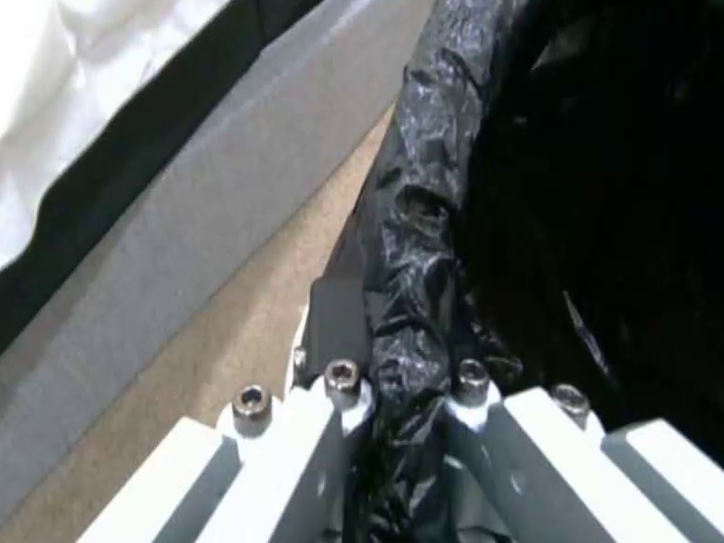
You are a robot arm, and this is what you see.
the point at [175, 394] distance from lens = 52.7 cm
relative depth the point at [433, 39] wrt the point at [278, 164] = -46.1 cm
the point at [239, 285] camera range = 60.4 cm
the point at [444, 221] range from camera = 11.8 cm
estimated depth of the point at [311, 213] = 67.0 cm
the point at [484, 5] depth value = 14.1 cm
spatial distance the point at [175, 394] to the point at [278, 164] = 25.3 cm
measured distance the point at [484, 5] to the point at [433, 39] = 1.8 cm
